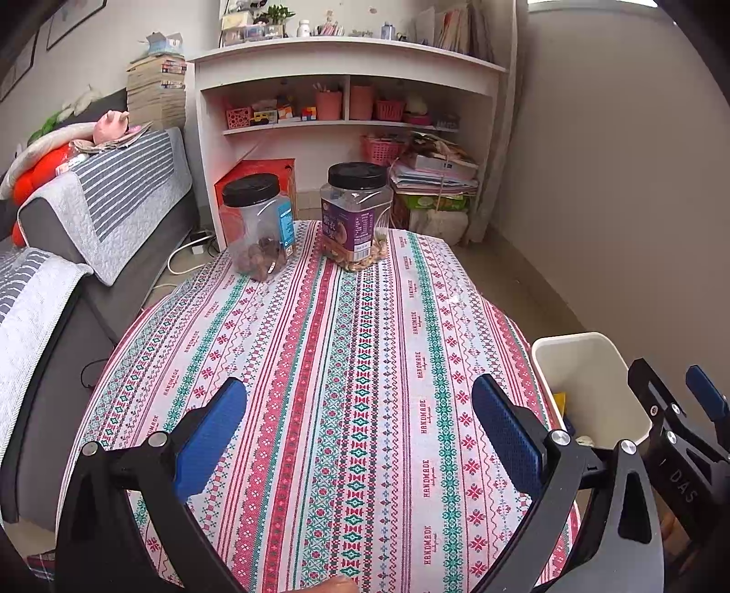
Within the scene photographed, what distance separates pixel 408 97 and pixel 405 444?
1.156m

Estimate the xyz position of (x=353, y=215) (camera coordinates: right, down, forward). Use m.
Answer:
(-0.009, -0.129, 0.407)

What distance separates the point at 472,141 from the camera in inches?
35.67

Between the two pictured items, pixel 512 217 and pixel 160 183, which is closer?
pixel 160 183

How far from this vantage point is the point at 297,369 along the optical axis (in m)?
0.330

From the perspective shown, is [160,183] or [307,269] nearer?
[307,269]

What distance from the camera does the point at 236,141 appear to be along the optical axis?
38.17 inches

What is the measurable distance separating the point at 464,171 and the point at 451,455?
3.173 ft

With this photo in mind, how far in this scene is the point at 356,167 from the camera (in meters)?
0.414

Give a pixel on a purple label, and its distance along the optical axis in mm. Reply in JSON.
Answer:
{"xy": [356, 215], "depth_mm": 407}

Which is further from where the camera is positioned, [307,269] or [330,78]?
[330,78]

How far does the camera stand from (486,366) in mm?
335

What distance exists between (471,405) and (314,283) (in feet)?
0.974

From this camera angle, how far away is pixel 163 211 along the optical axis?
0.780 m

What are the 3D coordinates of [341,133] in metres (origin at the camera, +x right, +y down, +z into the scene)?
(-0.079, -0.757, 1.104)

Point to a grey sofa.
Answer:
(91, 219)

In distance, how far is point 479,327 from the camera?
15.36 inches

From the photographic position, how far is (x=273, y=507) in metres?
0.204

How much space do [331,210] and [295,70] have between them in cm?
56.0

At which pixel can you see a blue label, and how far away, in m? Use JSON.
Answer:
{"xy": [286, 223], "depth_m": 0.437}

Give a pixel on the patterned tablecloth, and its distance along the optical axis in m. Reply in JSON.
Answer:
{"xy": [347, 347], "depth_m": 0.359}
